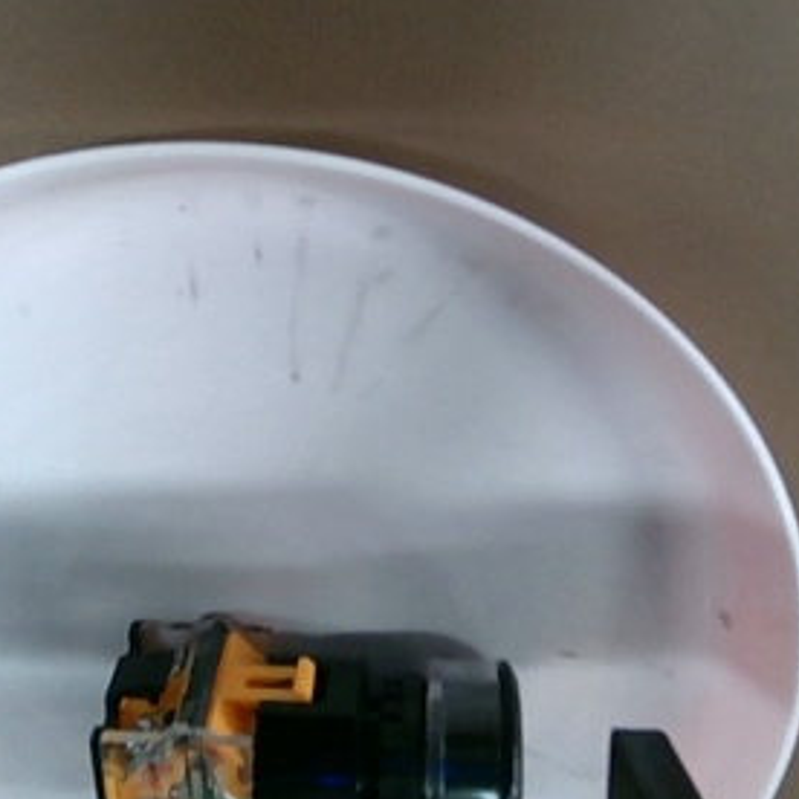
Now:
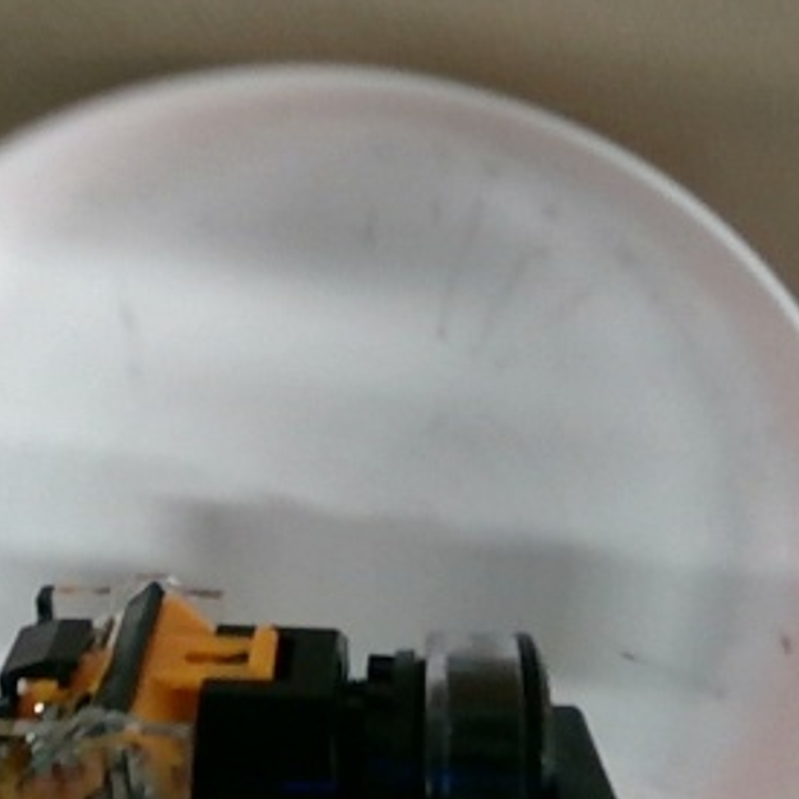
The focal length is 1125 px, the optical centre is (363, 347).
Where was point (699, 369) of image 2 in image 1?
[570, 368]
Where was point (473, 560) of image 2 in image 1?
[378, 587]
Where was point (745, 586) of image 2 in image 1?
[660, 569]
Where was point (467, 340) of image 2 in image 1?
[323, 377]
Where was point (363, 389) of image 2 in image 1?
[227, 442]
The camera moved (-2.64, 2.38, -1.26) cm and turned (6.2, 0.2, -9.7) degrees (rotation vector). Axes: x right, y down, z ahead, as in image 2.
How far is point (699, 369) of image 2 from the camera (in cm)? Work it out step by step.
Match in image 1: (570, 368)
Lens distortion: small
Corrected for the turn = (570, 368) rotated by (-6.2, -0.2, 9.7) degrees = (551, 525)
Parallax in y = 525 - 369 = 156 px
Pixels from centre = 525 - 347 = 178 px
Depth = (focal length * move down - pixels from centre * move ahead) / parallax = (1125 * 2.38 - 178 * (-1.26)) / 156 = (2677.5 - (-224.28)) / 156 = 2901.78 / 156 = 18.6 cm
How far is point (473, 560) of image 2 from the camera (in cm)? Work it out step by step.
Match in image 1: (378, 587)
Lens distortion: small
Corrected for the turn = (378, 587) rotated by (-6.2, -0.2, 9.7) degrees = (322, 716)
Parallax in y = 716 - 560 = 156 px
Pixels from centre = 716 - 347 = 369 px
Depth = (focal length * move down - pixels from centre * move ahead) / parallax = (1125 * 2.38 - 369 * (-1.26)) / 156 = (2677.5 - (-464.94)) / 156 = 3142.44 / 156 = 20.1 cm
